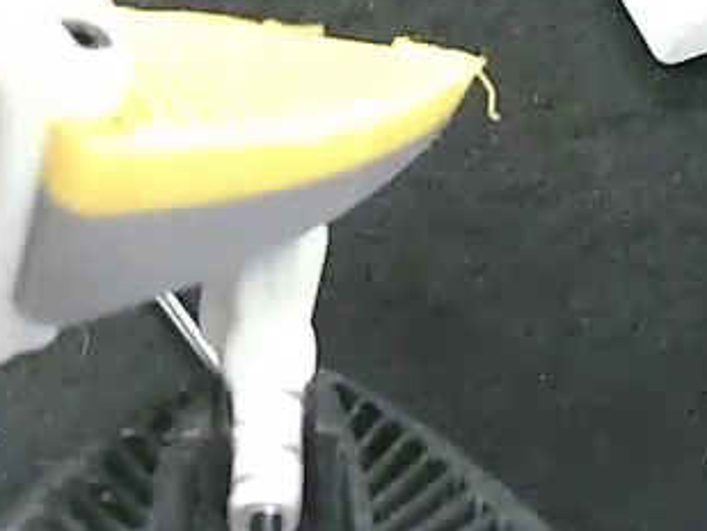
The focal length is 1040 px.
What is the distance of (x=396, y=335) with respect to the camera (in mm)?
217

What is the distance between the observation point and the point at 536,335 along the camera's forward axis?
21.6 cm

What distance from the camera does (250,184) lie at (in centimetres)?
10.4

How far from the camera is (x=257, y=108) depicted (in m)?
0.103

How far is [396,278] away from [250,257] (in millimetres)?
109

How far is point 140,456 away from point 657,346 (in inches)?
5.29

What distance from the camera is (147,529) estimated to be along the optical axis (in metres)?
0.099

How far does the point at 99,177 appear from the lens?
0.095 meters

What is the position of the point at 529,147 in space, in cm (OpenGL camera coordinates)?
(3.9, 2.6, -22.8)

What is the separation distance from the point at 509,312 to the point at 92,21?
5.50 inches

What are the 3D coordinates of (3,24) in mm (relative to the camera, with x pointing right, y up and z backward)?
(-29, 20, -87)

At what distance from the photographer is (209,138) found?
3.87 inches

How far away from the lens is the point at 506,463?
0.681 ft

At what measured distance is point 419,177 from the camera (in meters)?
0.227

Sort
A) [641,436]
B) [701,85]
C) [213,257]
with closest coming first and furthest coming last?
[213,257] → [641,436] → [701,85]

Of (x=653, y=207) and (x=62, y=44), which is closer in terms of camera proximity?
(x=62, y=44)

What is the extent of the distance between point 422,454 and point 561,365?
10.8cm

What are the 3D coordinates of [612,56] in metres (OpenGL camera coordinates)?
(0.058, 0.047, -0.235)

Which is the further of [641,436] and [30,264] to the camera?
[641,436]

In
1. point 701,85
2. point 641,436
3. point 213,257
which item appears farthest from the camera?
point 701,85

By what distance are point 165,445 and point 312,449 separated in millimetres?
19

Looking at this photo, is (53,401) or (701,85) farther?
(701,85)
